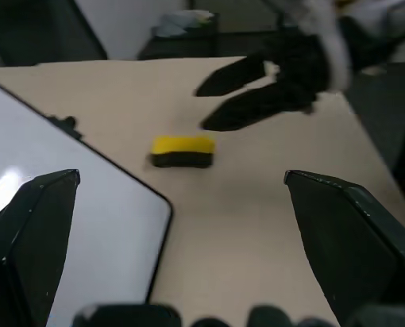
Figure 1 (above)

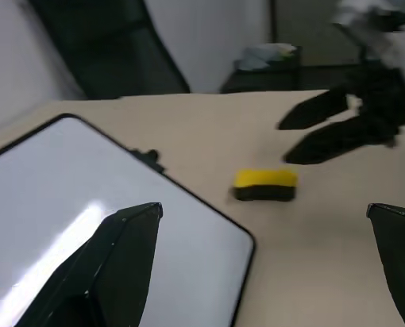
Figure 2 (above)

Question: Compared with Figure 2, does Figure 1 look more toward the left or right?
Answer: right

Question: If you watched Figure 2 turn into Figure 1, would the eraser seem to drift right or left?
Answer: left

